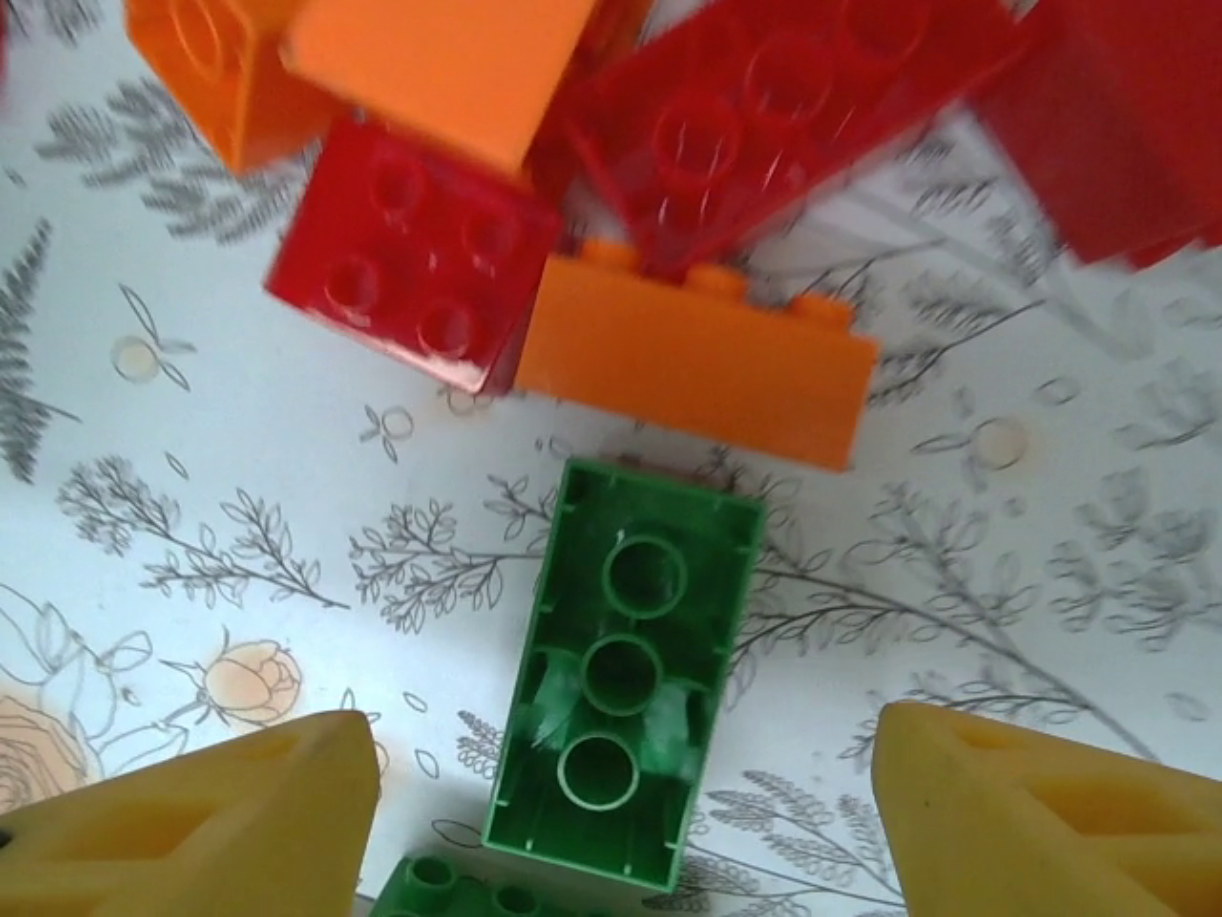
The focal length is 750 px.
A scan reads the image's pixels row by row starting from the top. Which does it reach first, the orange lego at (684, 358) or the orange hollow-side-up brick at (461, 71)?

the orange hollow-side-up brick

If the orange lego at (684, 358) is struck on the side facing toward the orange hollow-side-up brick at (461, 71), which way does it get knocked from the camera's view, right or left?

right

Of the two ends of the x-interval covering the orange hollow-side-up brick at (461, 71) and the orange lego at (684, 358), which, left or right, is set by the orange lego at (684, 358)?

right

